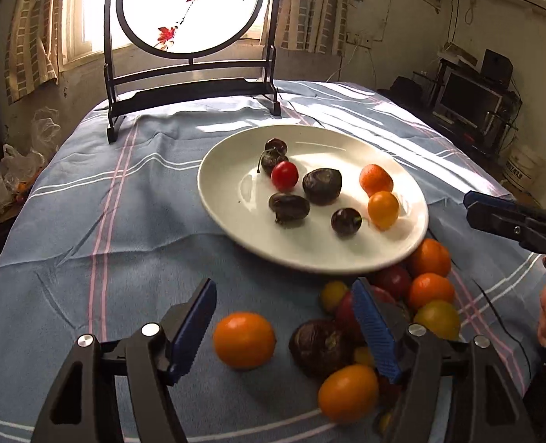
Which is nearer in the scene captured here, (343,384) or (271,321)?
(343,384)

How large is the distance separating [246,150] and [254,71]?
1.01 meters

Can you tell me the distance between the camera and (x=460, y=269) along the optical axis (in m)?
0.21

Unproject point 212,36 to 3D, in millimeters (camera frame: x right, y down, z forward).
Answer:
(-129, -378, 374)

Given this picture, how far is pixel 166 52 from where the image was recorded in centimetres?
35.2

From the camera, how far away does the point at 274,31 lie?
401 millimetres

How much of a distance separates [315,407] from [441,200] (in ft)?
1.04

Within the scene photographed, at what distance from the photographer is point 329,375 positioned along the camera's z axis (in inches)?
5.11

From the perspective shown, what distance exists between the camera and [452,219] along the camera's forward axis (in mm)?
266

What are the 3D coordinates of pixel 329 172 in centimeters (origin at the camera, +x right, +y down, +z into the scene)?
(6.4, -5.6, 26.4)

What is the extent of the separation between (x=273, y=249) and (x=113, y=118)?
0.43 meters

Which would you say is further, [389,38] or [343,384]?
[389,38]

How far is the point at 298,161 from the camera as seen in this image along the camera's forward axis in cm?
32.1

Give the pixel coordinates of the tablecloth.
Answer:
[70, 219]

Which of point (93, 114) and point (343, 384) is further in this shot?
point (93, 114)

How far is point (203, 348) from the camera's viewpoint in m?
0.15

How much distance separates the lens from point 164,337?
0.07 metres

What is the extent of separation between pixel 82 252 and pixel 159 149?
18.0 centimetres
